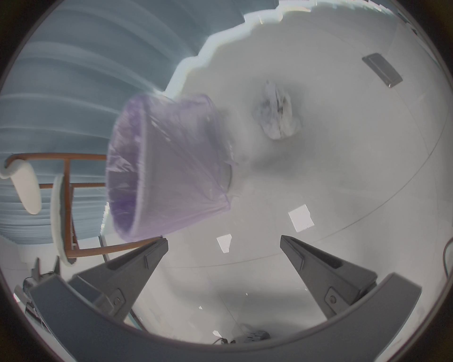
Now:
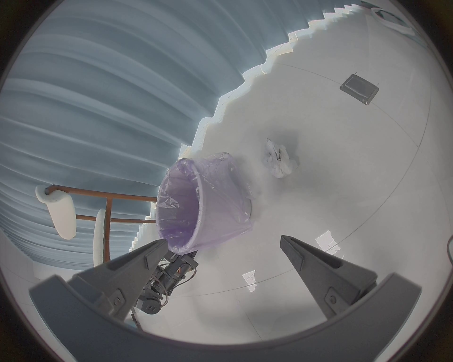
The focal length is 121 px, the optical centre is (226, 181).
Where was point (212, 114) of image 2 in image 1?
[196, 54]
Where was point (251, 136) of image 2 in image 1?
[243, 83]
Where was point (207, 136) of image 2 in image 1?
[185, 81]
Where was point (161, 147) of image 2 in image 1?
[128, 95]
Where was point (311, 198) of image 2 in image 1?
[311, 175]
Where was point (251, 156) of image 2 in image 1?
[239, 108]
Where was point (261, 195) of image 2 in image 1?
[246, 160]
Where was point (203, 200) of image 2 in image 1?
[147, 160]
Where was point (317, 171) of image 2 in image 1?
[325, 142]
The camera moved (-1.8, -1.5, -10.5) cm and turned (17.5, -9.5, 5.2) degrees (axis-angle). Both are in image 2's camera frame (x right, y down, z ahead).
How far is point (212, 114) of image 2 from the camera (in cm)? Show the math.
Match in image 1: (196, 54)
Lens distortion: too large to triangulate
Depth ≈ 61.4 cm
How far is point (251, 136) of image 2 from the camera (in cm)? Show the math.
Match in image 1: (243, 83)
Lens distortion: too large to triangulate
Depth ≈ 47.2 cm
